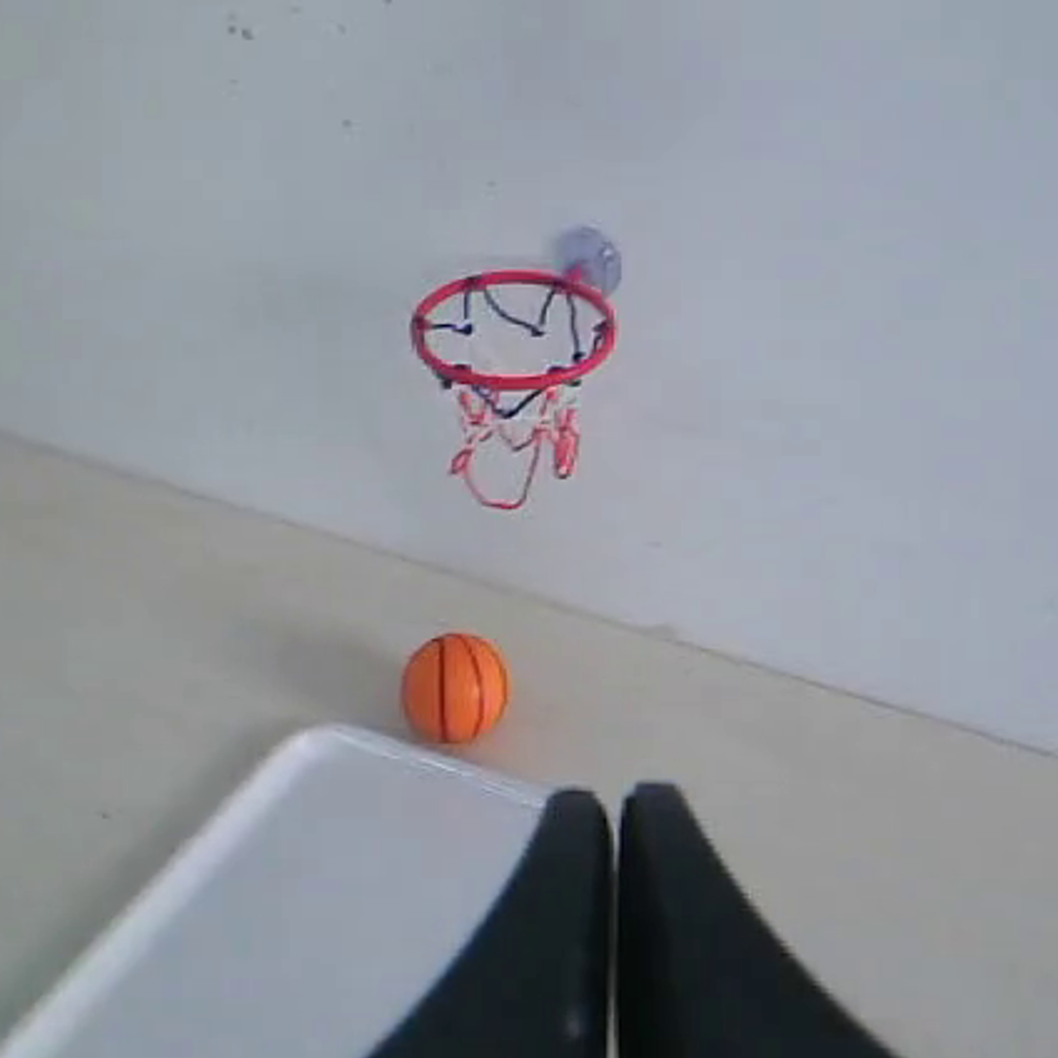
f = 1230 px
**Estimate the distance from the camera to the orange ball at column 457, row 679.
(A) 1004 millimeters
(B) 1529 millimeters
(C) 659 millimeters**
C

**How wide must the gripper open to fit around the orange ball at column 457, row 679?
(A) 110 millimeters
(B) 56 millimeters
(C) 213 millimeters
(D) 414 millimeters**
B

